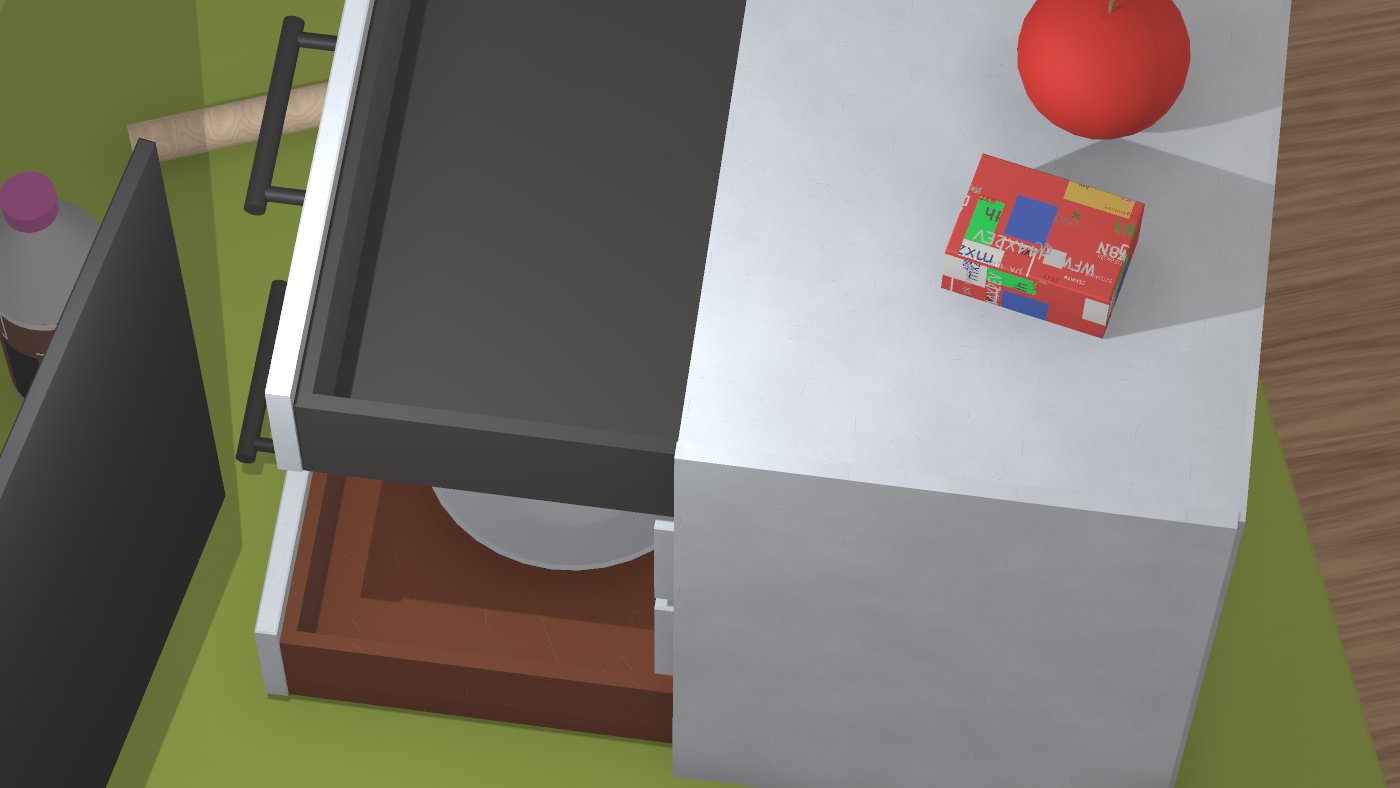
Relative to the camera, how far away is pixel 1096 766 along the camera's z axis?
2.312 metres

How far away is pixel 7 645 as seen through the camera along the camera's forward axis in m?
1.991

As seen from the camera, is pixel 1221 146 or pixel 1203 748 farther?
pixel 1203 748

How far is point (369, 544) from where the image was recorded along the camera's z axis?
245.1cm

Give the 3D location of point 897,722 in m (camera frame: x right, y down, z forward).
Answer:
(0.102, 0.170, 2.296)

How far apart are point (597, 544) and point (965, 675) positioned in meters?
0.286

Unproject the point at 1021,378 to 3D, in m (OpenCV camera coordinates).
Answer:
(0.151, -0.007, 2.082)

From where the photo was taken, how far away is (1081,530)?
2069mm

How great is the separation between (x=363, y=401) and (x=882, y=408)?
246mm

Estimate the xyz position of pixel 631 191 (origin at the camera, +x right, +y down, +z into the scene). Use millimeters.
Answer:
(-34, -102, 2231)

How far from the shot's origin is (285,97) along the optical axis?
2.205m

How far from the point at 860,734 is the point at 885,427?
0.296 metres

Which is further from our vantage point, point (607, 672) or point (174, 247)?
point (607, 672)

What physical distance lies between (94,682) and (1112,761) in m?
0.531

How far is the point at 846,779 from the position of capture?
2373 mm

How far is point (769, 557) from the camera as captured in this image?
7.025 ft

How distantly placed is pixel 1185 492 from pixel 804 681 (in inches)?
11.43

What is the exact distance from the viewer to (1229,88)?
7.072ft

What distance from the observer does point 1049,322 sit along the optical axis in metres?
2.095

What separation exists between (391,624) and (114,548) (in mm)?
327
